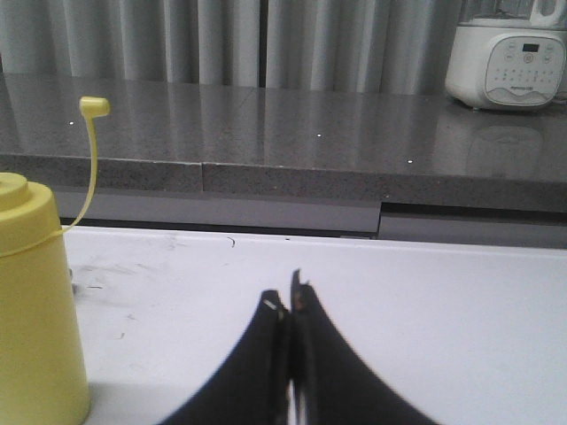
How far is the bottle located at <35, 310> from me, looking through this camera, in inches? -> Around 9.7 inches
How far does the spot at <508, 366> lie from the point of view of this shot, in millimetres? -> Around 375 millimetres
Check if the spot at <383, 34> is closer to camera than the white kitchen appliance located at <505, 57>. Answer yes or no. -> No
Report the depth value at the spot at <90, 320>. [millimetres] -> Around 402 millimetres
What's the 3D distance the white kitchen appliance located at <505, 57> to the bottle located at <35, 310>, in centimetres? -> Around 89.0 centimetres
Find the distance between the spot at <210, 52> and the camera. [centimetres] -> Around 110.4 centimetres
